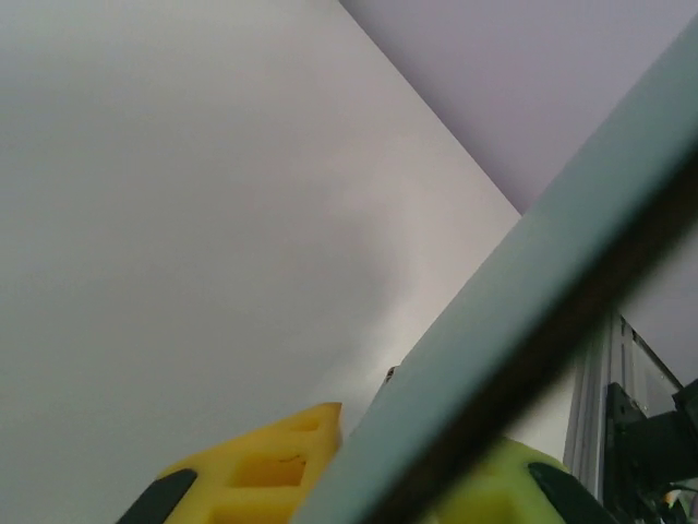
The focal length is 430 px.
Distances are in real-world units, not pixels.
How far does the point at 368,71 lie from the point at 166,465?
0.600 meters

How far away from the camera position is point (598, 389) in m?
0.453

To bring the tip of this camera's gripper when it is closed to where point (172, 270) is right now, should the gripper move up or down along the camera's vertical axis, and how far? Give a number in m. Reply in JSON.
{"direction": "up", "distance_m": 0.030}

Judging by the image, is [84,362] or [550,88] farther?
[550,88]

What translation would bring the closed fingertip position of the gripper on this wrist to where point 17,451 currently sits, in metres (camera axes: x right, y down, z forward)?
(-0.131, 0.040, 0.074)

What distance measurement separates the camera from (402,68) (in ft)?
2.368

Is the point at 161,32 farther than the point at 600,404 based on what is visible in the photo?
No

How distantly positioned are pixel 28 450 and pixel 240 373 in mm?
102

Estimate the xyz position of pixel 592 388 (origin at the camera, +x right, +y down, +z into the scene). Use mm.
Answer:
(265, 135, 455)

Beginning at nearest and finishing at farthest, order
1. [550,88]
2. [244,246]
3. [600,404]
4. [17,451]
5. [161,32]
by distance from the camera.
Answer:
1. [17,451]
2. [244,246]
3. [161,32]
4. [600,404]
5. [550,88]

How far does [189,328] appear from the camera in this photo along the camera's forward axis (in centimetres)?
24.1

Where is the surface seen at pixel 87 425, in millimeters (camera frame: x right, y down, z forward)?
(-113, 71, 185)

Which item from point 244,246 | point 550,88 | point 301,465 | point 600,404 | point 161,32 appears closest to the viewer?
point 301,465

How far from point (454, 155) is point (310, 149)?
0.335 meters

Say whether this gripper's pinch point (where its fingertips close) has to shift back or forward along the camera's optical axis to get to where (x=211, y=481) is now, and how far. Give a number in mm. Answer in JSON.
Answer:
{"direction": "back", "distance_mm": 32}

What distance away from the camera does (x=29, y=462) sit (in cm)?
16.7

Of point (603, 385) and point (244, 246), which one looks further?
point (603, 385)

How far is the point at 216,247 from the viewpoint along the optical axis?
284mm

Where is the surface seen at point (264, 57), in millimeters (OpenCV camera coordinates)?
(-89, -223, 465)

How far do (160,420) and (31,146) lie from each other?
0.170 metres

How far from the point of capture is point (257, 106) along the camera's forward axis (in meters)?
0.405

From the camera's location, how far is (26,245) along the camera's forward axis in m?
0.210

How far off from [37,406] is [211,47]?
0.354 m

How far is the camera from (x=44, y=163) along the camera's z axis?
0.784 ft

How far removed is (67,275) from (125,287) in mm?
28

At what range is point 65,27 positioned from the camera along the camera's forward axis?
0.999ft

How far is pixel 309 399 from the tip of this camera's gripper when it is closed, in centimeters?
18.1
